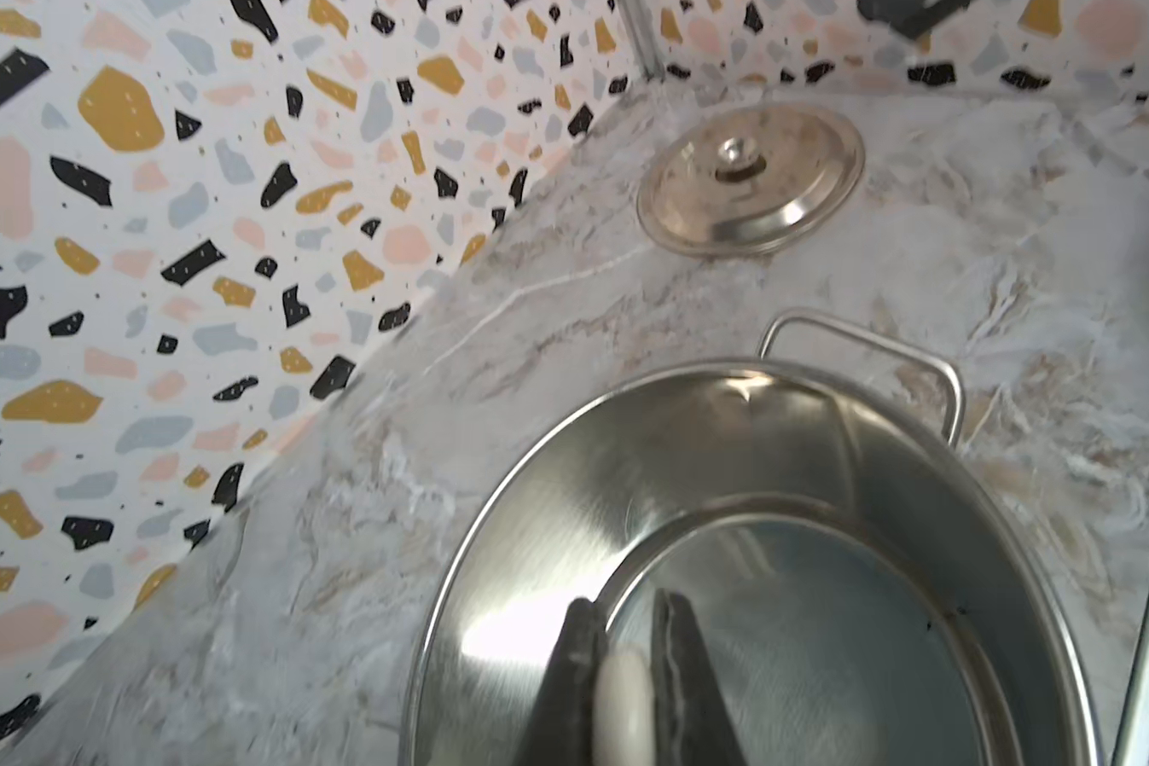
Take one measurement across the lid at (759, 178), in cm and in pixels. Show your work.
Physical size: about 25.9 cm
Edges: (637, 210), (864, 152)
Apparent size = sqrt((864 - 637)^2 + (210 - 152)^2) = 234 px
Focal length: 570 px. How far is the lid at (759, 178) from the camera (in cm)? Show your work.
Depth = focal length * physical size / apparent size = 570 * 25.9 / 234 = 63.1 cm
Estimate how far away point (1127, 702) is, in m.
0.299
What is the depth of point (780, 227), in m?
0.595
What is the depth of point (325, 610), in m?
0.490
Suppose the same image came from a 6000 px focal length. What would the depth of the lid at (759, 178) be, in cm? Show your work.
Depth = focal length * physical size / apparent size = 6000 * 25.9 / 234 = 664.1 cm
